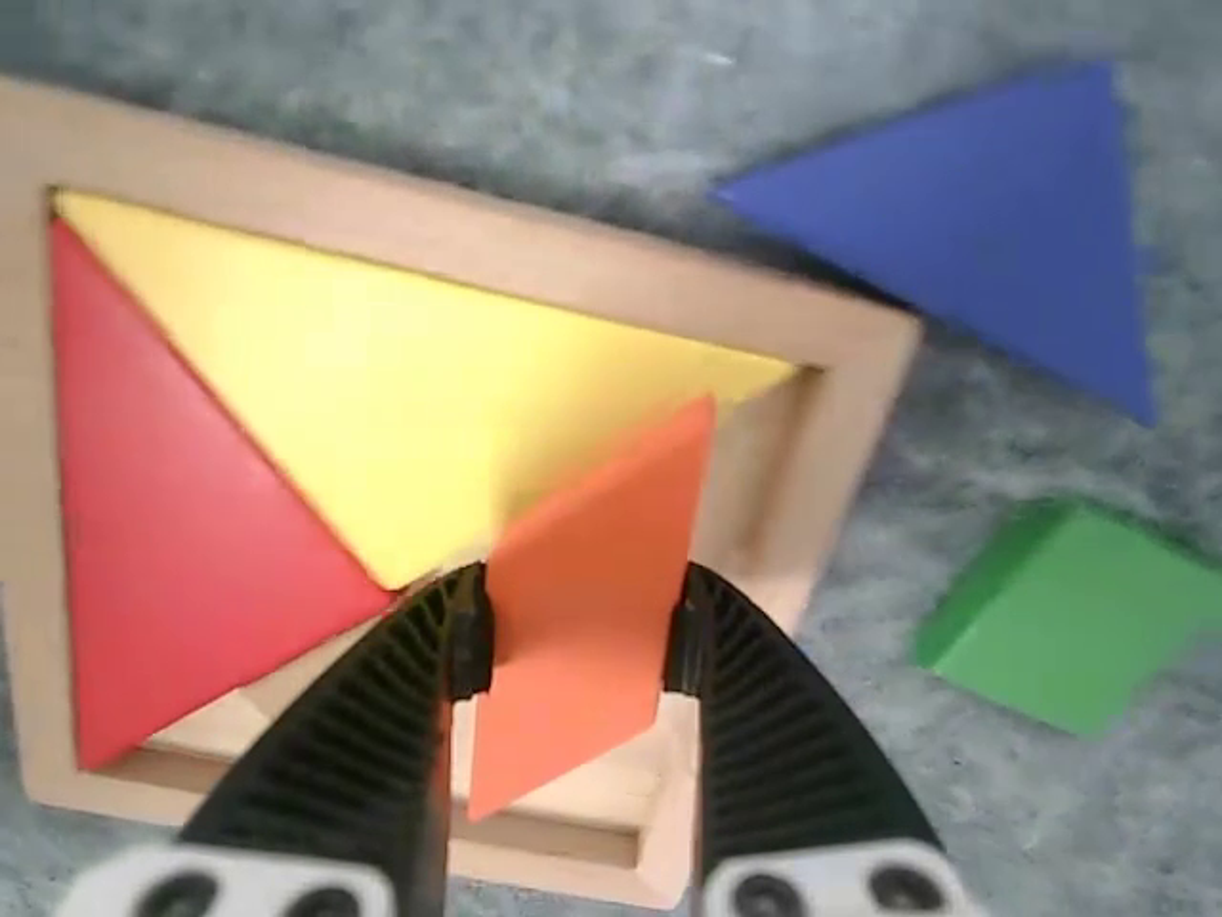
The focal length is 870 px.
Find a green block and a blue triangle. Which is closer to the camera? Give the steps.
Green block: pixel (1070, 612), depth ≈ 14.0 cm
Blue triangle: pixel (993, 201), depth ≈ 11.4 cm
Comparison: 11.4 < 14.0
Closer: blue triangle
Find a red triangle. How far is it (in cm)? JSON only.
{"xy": [161, 495], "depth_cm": 13.1}
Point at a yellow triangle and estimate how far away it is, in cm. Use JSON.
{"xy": [421, 373], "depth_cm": 12.4}
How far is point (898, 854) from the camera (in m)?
0.07
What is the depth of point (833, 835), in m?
0.08
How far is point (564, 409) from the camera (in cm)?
12.6
